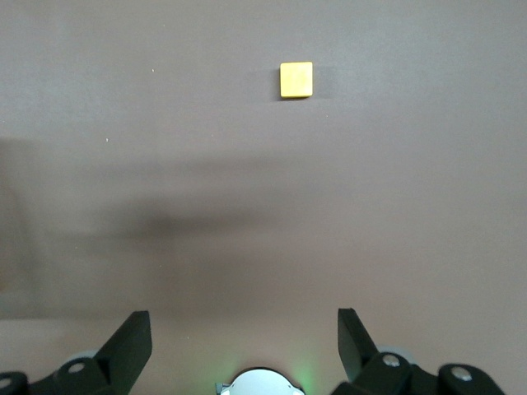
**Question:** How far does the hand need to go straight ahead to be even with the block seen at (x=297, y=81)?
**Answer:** About 35.7 cm.

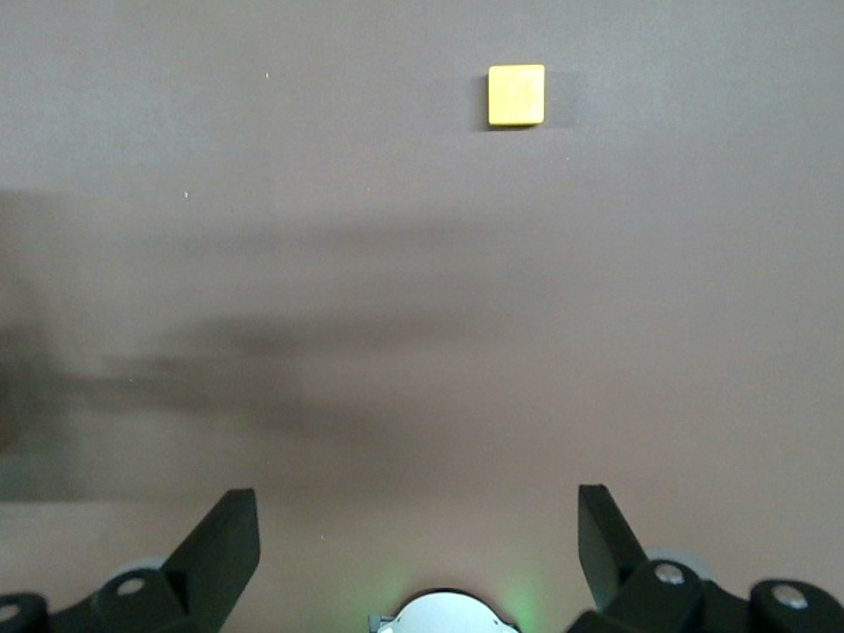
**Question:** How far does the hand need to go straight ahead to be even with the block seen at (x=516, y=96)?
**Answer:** About 35.1 cm.

